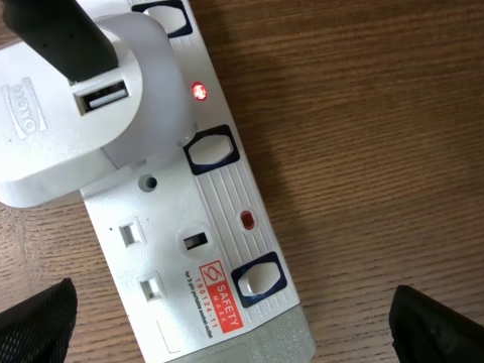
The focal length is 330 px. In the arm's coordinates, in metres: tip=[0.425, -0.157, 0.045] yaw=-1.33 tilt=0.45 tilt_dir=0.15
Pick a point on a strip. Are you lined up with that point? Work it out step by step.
Strip: pixel (217, 222)
Where the gripper would land: (230, 273)
Error right in the picture ≈ -0.005 m
Error up in the picture ≈ 0.020 m
Picture right, in the arm's axes = (cos(yaw), sin(yaw)) = (cos(-1.33), sin(-1.33)) = (0.238, -0.971)
Picture up, in the arm's axes = (-sin(yaw), cos(yaw)) = (0.971, 0.238)
Move = error right × picture right + error up × picture up = -0.005 × (0.238, -0.971) + 0.020 × (0.971, 0.238) = (0.018, 0.010) m
Goal = tip + move = (0.425, -0.157) + (0.018, 0.010) = (0.443, -0.147) m
Length of the move = √(0.018² + 0.010²) = 0.021 m
Lined up (within 0.02 m)? 0.021 ≥ 0.02, so no
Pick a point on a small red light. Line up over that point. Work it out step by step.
Small red light: pixel (200, 93)
Where the gripper would land: (230, 273)
Error right in the picture ≈ -0.012 m
Error up in the picture ≈ 0.068 m
Picture right, in the arm's axes = (cos(yaw), sin(yaw)) = (cos(-1.33), sin(-1.33)) = (0.238, -0.971)
Picture up, in the arm's axes = (-sin(yaw), cos(yaw)) = (0.971, 0.238)
Move = error right × picture right + error up × picture up = -0.012 × (0.238, -0.971) + 0.068 × (0.971, 0.238) = (0.063, 0.028) m
Goal = tip + move = (0.425, -0.157) + (0.063, 0.028) = (0.488, -0.129) m
Length of the move = √(0.063² + 0.028²) = 0.069 m
Lined up already (within 0.02 m)? 0.069 ≥ 0.02, so no
